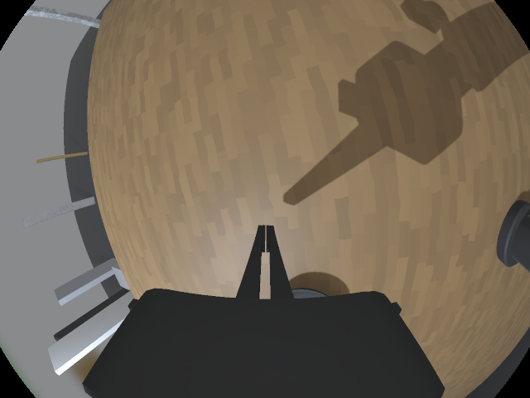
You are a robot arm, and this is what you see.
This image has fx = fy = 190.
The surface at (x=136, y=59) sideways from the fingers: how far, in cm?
left 22.9
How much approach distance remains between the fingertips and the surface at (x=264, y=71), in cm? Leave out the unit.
3.3
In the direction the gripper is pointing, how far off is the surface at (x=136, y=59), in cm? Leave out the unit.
11.0
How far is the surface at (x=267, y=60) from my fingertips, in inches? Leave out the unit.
6.6
